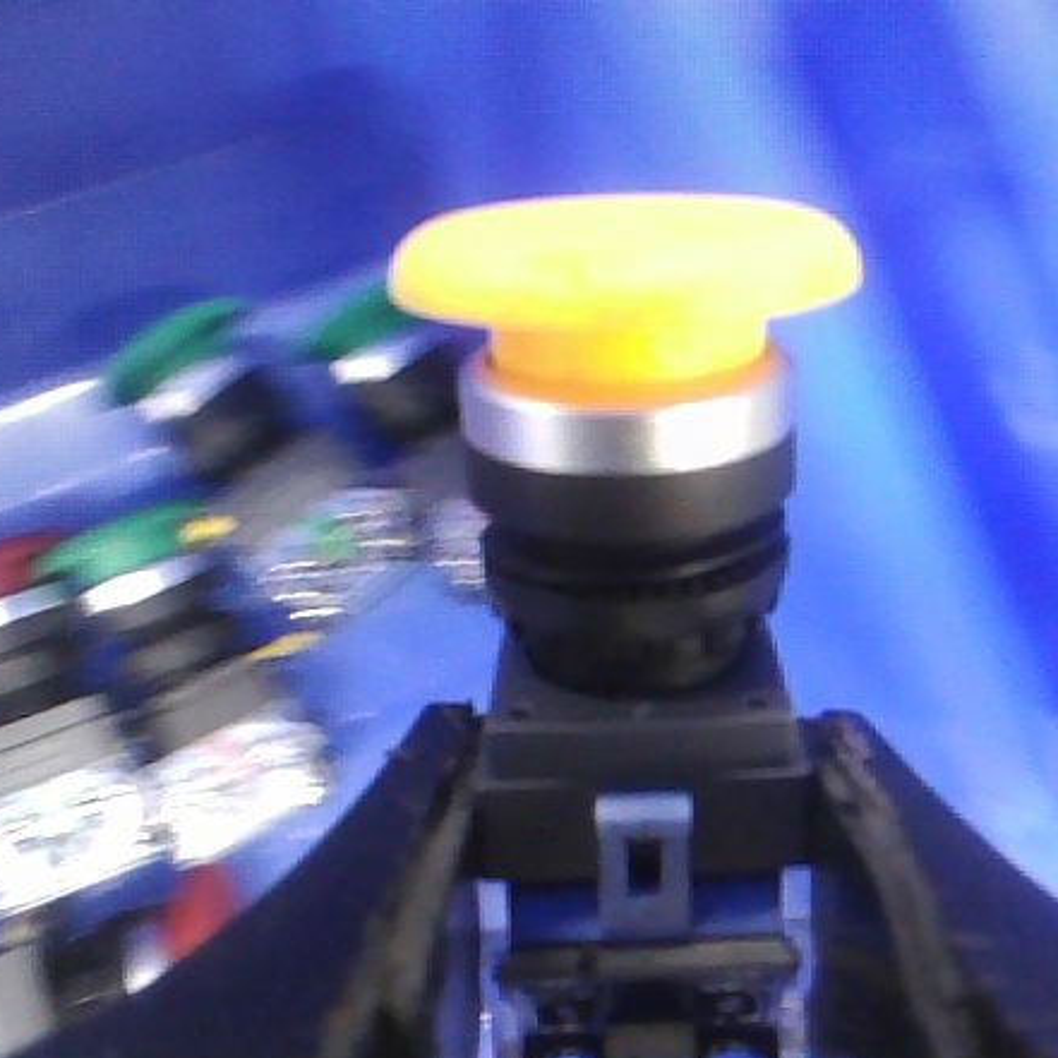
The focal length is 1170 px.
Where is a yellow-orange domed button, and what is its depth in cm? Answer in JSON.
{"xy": [612, 298], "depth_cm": 9.0}
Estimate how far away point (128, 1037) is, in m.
0.065
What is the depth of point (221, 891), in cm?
25.3
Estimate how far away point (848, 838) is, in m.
0.093
